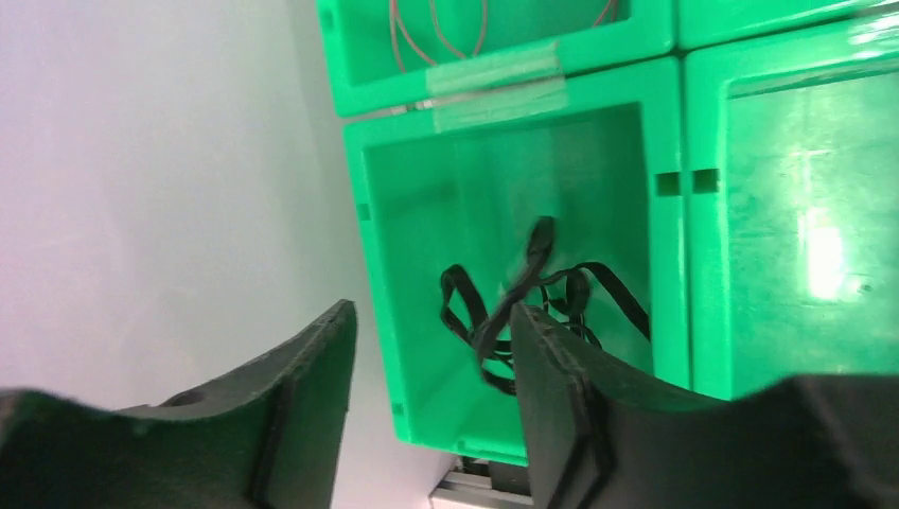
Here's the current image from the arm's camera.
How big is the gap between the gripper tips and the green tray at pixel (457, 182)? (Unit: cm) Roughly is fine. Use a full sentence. The distance separating the green tray at pixel (457, 182) from the fingertips is 10 cm.
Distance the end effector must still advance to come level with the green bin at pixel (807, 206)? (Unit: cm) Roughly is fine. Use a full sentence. The remaining forward travel before the fingers are even with the green bin at pixel (807, 206) is 5 cm.
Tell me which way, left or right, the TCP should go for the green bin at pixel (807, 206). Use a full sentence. Compared with the jaws, the green bin at pixel (807, 206) is off to the right.
